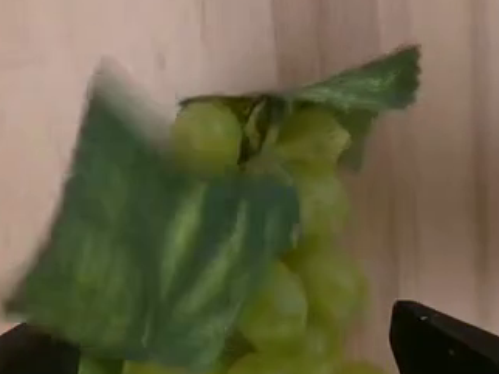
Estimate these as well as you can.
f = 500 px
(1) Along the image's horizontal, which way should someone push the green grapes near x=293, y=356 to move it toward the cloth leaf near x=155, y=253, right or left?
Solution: left
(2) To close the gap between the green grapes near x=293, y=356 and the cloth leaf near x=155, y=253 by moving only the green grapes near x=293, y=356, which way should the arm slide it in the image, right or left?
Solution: left
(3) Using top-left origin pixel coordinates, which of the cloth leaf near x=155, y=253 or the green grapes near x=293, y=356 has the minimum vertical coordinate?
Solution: the cloth leaf
